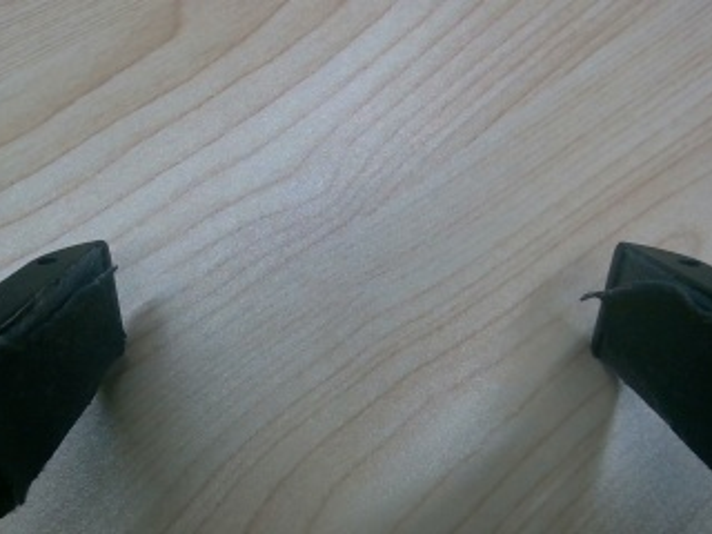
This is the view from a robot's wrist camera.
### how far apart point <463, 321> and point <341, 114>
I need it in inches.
It comes to 2.3 in.

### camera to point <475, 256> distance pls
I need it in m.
0.108 m, roughly.

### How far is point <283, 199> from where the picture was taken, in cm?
Depth: 11.0 cm.

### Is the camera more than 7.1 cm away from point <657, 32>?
yes

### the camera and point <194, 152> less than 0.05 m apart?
no

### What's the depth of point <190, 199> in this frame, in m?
It's about 0.109 m away.

